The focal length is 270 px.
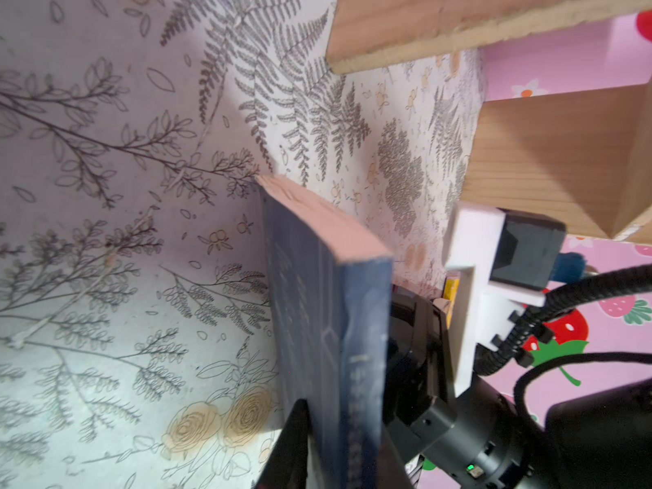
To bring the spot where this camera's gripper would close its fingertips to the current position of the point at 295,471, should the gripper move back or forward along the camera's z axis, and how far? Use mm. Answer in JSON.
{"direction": "back", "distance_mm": 25}

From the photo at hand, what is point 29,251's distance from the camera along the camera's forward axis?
3.71 inches

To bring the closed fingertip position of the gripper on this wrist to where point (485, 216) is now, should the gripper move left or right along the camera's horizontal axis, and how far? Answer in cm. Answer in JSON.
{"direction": "right", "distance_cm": 7.3}

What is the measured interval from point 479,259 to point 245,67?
0.148 m

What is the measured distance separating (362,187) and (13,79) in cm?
19.3

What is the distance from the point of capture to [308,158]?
0.182 meters

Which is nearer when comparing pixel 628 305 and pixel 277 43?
pixel 277 43

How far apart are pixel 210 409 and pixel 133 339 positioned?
0.209 ft

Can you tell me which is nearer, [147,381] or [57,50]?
[57,50]

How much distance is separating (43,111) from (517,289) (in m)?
0.206

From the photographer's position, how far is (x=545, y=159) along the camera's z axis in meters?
0.399

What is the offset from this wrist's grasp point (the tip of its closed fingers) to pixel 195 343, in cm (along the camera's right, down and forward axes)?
(-7.1, -0.6, 5.0)

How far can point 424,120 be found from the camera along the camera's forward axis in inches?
12.02

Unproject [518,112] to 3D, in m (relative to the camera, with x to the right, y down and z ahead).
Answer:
(0.309, -0.197, 0.432)

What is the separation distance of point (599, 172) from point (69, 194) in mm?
528

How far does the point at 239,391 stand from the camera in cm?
17.1

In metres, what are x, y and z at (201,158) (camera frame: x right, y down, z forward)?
(-0.057, -0.037, 0.131)

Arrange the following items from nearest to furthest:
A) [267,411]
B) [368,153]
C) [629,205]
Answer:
[267,411] < [368,153] < [629,205]

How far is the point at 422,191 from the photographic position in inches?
13.23

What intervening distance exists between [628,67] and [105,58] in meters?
0.657

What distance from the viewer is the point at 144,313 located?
0.123 metres

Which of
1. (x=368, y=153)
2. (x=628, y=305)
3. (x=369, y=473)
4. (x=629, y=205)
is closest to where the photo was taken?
(x=369, y=473)

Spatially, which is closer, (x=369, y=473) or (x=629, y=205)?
(x=369, y=473)

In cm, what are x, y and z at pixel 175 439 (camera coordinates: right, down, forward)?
(-7.8, 9.6, 14.4)

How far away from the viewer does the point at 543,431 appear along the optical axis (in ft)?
0.586

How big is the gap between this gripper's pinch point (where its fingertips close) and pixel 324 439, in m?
0.025

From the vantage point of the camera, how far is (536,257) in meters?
0.134
